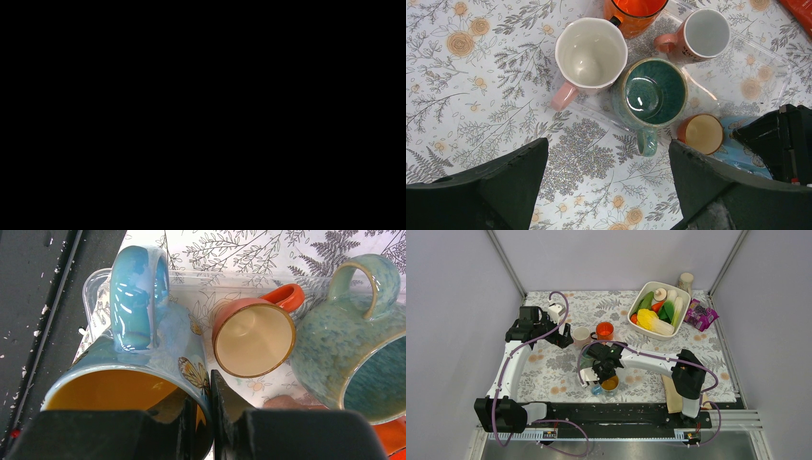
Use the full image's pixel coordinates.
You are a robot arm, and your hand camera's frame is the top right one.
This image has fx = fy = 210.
The gripper's remaining advance to be level with the green mug at pixel [655, 91] is 17.4 centimeters.
In the gripper's forward direction, the gap from the tips to the pink mug at pixel [705, 33] measures 19.8 centimeters.
The left-right offset of the cream mug at pixel [590, 55] with respect to the end effector is 2.9 centimeters to the left.
To be level with the small orange cup at pixel [702, 133], the gripper must still advance 10.3 centimeters.
The green mug at pixel [655, 91] lies to the gripper's right.
